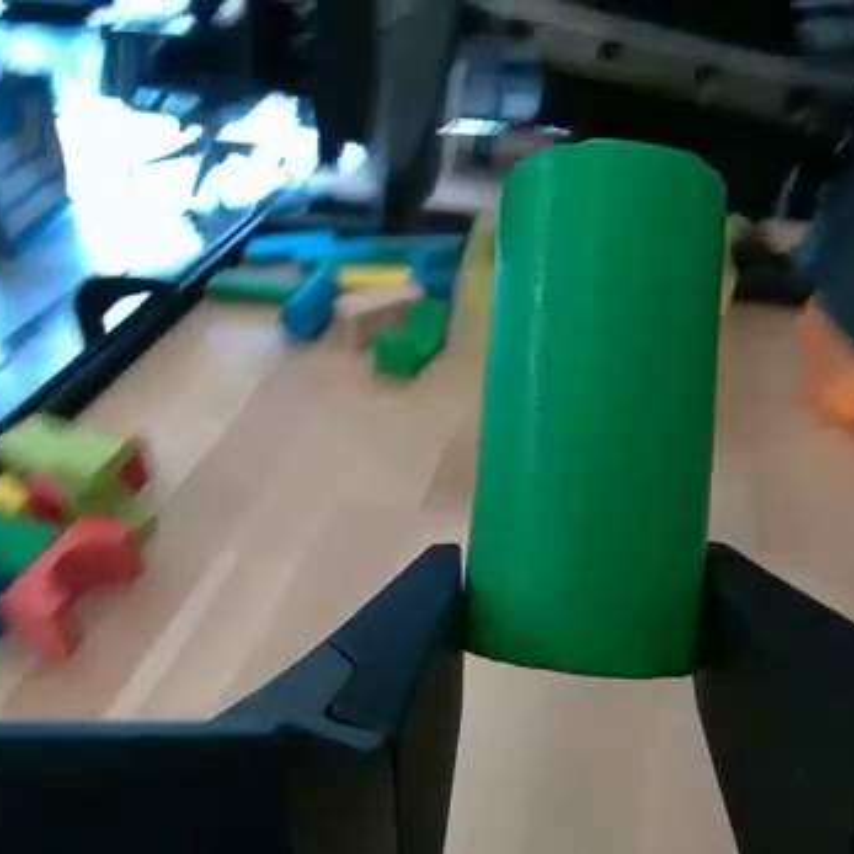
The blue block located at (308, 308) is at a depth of 23.1 in.
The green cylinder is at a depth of 3.6 in.
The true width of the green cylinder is 1.1 in.
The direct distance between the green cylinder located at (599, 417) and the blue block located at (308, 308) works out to 20.7 in.
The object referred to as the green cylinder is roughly 2.4 in long.
